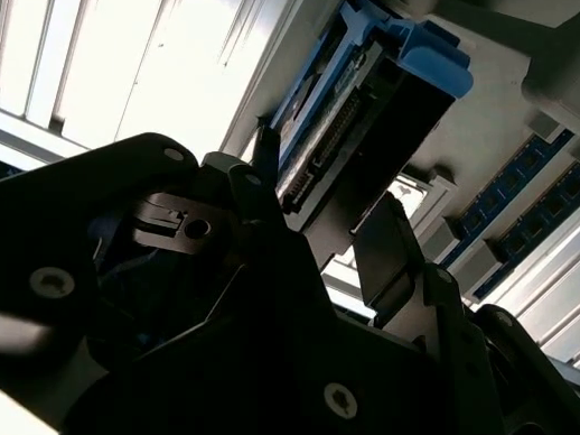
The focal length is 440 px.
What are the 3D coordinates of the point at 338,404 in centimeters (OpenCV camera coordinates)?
(0.7, 2.7, 6.5)

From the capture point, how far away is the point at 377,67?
0.105 meters

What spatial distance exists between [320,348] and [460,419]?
0.026 meters

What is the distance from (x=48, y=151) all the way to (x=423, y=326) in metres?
0.275

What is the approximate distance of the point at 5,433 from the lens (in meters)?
0.061

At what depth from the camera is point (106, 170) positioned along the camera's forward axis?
9.1cm

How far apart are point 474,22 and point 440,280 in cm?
12.2

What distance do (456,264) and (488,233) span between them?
0.030 meters

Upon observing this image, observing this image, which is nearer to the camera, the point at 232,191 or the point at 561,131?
the point at 232,191

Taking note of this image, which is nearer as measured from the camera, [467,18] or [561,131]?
[467,18]

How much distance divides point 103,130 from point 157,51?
0.064m

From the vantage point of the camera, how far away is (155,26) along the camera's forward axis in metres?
0.246

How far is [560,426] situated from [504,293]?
0.266m

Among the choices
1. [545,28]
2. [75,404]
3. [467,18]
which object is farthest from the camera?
[467,18]

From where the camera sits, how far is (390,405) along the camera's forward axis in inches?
2.99

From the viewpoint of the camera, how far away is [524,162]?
260mm

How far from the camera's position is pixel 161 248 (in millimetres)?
108

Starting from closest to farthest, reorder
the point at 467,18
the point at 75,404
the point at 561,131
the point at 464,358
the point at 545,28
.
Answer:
the point at 75,404 < the point at 464,358 < the point at 545,28 < the point at 467,18 < the point at 561,131

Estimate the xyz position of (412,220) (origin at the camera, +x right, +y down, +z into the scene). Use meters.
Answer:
(0.080, 0.002, 0.287)

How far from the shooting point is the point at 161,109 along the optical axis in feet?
0.891

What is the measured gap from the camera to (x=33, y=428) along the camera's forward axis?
0.191 feet

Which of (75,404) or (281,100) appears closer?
(75,404)

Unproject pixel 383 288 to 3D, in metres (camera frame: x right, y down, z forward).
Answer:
(0.027, 0.021, 0.129)
